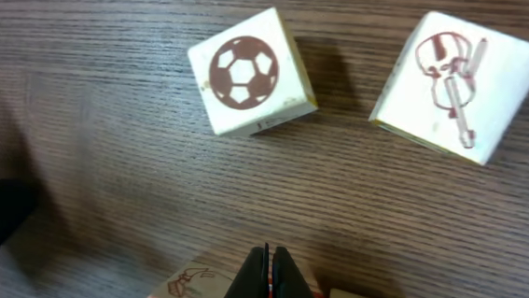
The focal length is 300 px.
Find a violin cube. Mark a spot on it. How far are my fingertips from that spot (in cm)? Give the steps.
Where the fingertips would meet: pixel (268, 260), depth ≈ 9.5 cm
Violin cube: pixel (457, 85), depth ≈ 7.4 cm
Forward = object depth - fingertip depth = 7.4 - 9.5 = -2.1 cm
Right of the fingertips ≈ 4.6 cm
Down from the fingertips ≈ -5.1 cm
Straight-line distance = √(forward² + right² + down²) = √((-2.1)² + 4.6² + (-5.1)²) = 7.2 cm
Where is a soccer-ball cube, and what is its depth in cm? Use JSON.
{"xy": [252, 73], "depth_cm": 8.7}
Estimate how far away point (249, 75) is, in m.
0.088
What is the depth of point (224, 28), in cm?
12.0
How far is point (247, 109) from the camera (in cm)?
8.8
